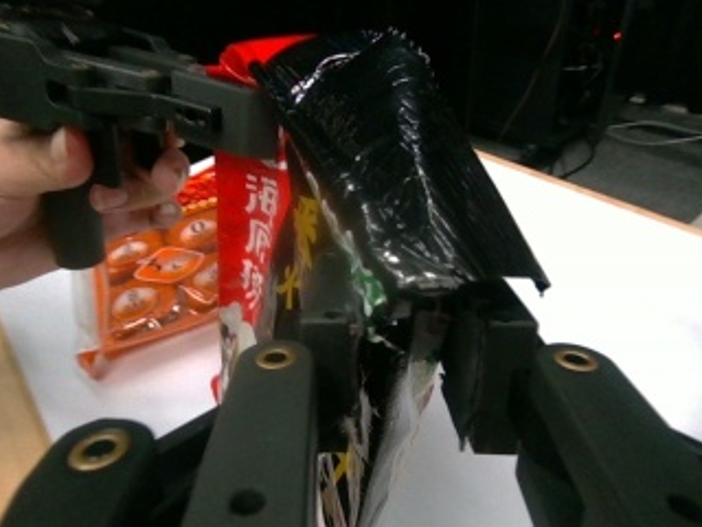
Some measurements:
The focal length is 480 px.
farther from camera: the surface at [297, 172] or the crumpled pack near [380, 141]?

The surface at [297, 172]

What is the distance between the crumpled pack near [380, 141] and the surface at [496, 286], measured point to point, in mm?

About 37 millimetres

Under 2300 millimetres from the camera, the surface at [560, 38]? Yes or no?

Yes

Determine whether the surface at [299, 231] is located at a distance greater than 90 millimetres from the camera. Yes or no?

Yes

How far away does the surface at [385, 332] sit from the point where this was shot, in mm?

About 83 millimetres

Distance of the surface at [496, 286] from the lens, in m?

About 0.085 metres

